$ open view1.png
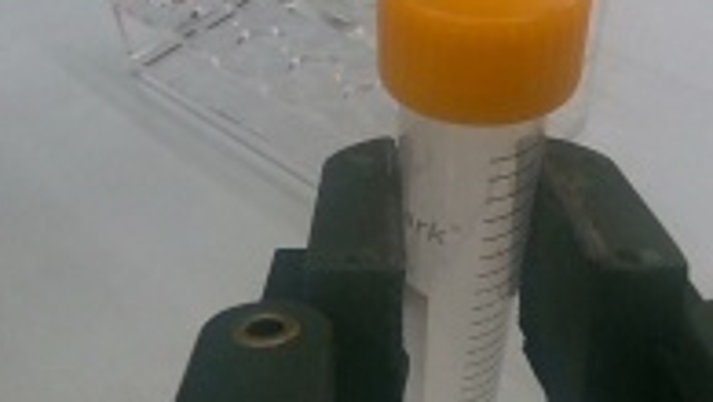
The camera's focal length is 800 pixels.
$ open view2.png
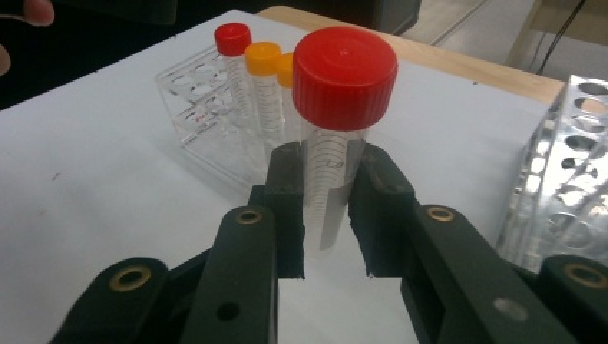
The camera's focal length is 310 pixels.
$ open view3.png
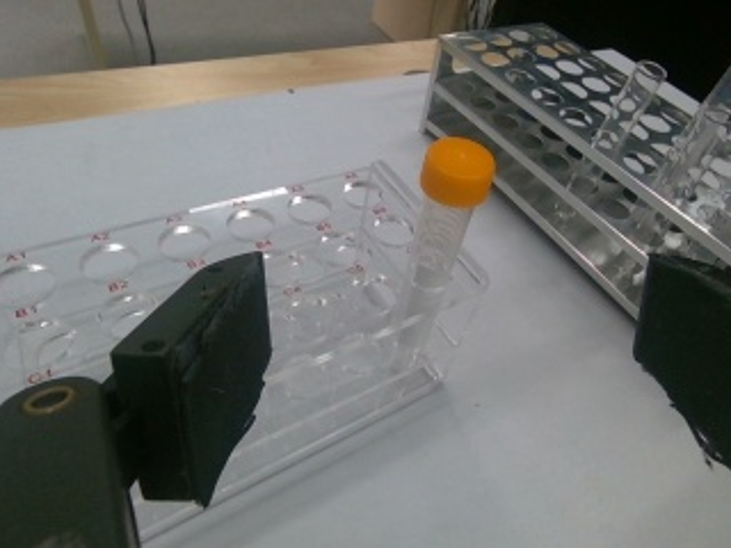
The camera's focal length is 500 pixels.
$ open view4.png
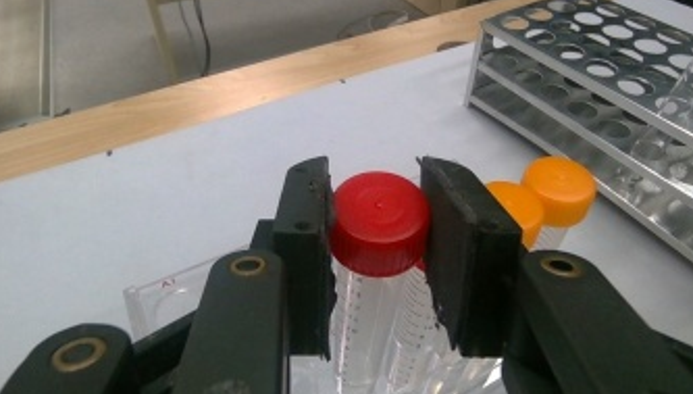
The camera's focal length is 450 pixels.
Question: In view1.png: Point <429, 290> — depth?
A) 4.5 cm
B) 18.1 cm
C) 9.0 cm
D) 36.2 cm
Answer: C

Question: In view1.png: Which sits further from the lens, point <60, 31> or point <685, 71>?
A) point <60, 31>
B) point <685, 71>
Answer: A

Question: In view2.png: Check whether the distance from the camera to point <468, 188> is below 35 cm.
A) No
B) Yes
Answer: B

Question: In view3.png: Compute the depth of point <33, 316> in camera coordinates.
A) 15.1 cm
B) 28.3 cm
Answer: A

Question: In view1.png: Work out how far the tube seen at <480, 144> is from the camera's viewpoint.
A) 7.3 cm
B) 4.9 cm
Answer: A

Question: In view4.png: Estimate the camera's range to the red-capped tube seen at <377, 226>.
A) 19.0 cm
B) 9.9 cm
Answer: B

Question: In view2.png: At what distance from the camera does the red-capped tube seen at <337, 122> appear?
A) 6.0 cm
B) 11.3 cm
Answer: A

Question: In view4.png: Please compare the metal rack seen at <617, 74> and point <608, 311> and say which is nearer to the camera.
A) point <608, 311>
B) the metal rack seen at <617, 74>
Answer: A

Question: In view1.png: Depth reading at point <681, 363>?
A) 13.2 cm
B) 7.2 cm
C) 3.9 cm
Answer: B

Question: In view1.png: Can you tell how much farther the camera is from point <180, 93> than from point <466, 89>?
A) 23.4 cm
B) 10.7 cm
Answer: A

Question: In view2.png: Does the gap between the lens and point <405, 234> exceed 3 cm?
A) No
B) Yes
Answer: B

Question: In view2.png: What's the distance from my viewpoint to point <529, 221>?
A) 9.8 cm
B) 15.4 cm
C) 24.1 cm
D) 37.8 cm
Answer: B

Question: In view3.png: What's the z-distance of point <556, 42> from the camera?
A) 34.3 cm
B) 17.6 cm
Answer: A

